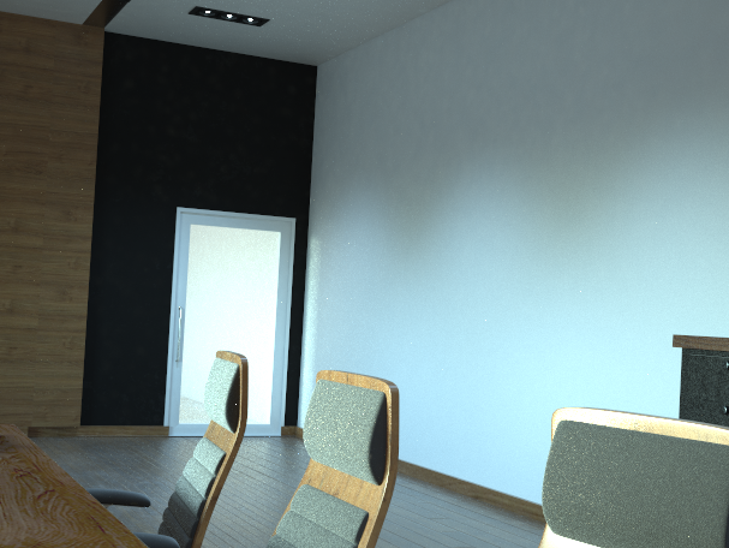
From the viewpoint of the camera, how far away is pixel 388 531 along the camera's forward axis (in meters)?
6.14

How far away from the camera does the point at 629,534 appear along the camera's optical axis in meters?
1.54

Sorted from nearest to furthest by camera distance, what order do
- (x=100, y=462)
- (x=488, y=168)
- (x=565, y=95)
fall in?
(x=565, y=95) → (x=488, y=168) → (x=100, y=462)

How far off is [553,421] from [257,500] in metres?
5.45

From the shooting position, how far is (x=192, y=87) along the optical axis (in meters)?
10.2

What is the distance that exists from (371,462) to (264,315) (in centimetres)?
847

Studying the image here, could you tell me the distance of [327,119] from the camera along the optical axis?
410 inches

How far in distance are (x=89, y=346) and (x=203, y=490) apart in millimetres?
7248

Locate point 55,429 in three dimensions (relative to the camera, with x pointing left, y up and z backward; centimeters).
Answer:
(277, -140, -960)

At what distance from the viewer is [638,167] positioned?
20.0ft

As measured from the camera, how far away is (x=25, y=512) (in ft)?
7.36

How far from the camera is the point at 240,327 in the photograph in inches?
409

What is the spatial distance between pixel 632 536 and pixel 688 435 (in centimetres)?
17

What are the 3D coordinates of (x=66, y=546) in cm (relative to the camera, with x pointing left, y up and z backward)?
(54, -50, -196)

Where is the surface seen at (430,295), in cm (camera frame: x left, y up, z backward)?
(-51, -16, -826)

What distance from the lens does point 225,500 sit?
22.6 ft

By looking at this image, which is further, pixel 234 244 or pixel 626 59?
pixel 234 244

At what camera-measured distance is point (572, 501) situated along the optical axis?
1635mm

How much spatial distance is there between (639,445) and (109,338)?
344 inches

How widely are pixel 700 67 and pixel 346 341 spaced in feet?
15.6

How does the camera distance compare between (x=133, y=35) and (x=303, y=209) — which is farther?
(x=303, y=209)

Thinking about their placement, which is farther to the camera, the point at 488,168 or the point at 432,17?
the point at 432,17

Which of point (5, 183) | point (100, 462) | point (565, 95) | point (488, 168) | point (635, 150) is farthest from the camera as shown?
point (5, 183)
